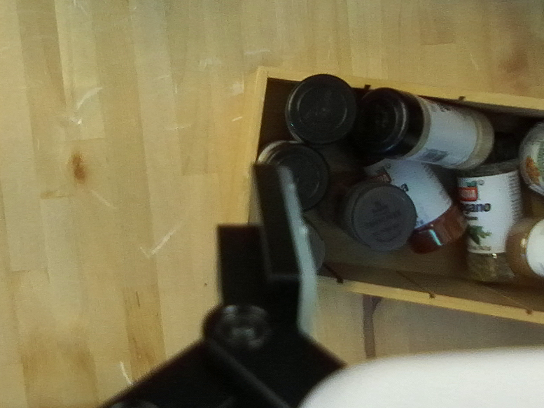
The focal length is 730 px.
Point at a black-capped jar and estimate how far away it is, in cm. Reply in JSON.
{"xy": [419, 129], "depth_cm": 47.0}
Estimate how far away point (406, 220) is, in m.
0.462
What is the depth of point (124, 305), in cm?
58.3
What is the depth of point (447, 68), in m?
0.582
